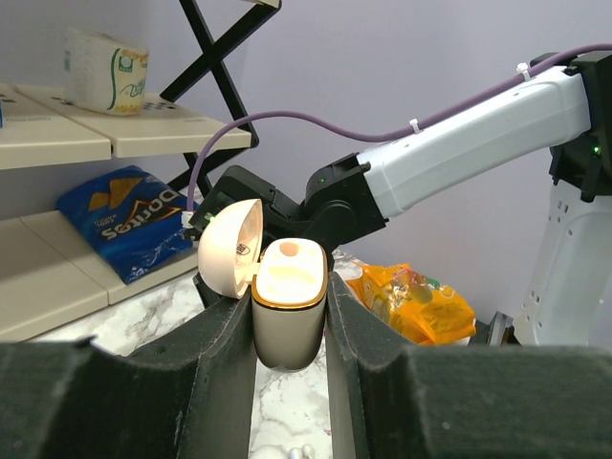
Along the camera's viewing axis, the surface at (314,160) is 34 inches out.
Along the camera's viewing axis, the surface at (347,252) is 35 inches out.
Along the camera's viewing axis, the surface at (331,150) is 33 inches out.
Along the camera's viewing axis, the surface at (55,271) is 20 inches out.
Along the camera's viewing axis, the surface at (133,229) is 23 inches out.
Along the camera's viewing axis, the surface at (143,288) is 21 inches out.
